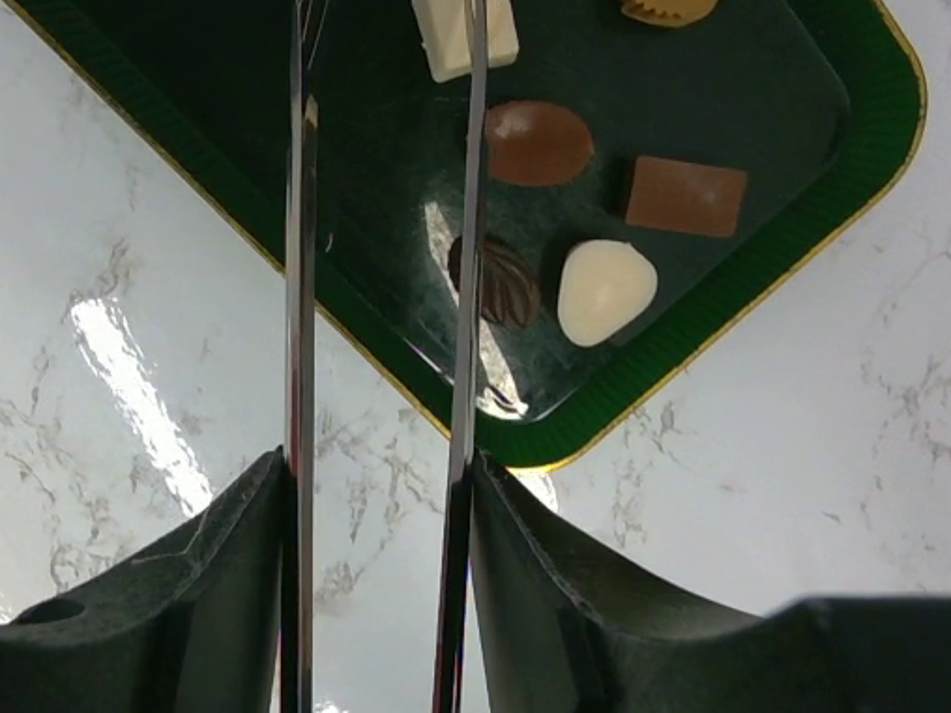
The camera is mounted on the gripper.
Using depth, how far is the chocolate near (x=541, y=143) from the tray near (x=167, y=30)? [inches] 4.7 inches.
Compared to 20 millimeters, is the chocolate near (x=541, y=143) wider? Yep.
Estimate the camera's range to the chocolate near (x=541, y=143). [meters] 0.219 meters.
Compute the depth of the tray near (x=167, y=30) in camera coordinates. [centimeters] 22.3 centimeters.
